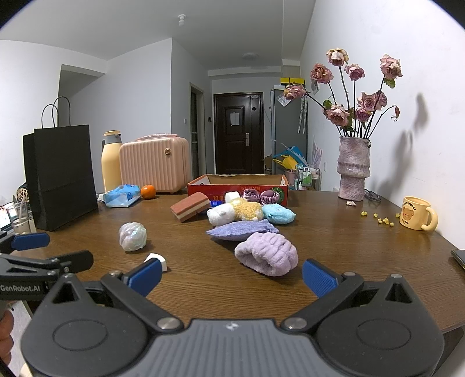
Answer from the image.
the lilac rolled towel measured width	9.1 cm
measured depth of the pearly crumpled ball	40.5 cm
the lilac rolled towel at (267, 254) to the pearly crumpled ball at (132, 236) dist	27.2 cm
